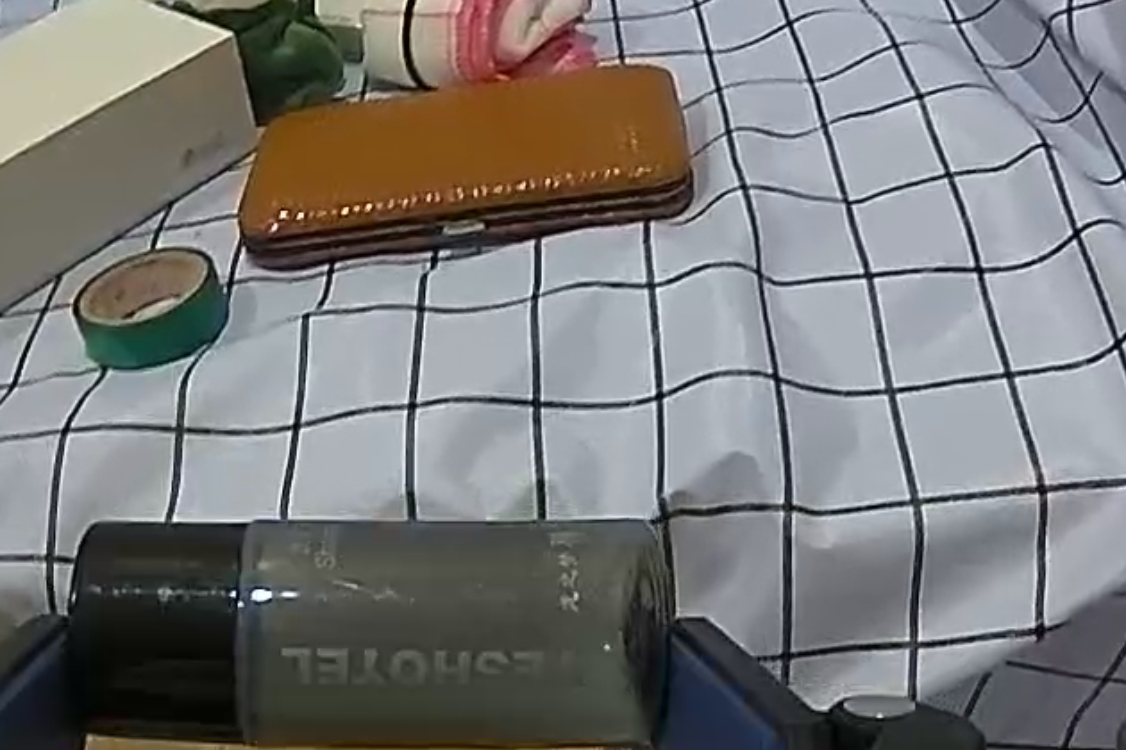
> Put a dot at the midpoint of the bottle at (277, 627) and the black grid at (1073, 354): is the black grid at (1073, 354) to the dot's left or right?
A) right B) left
A
> If the camera had to dodge the black grid at (1073, 354), which way should it dodge, right or left?
A) right B) left
B
> Which of the black grid at (1073, 354) or the bottle at (277, 627) could the wrist camera touch with a longer straight move?
A) the black grid B) the bottle
A
> If y increases upward from the bottom of the image, is the y of the bottle at (277, 627) minus the y of the black grid at (1073, 354) positive or negative?
A) positive B) negative
B
> With only the camera's flash lighting them and equally reflective surfaces, which should I tell someone will look dimmer, the black grid at (1073, 354) or the bottle at (277, 627)?
A) the black grid B) the bottle
A
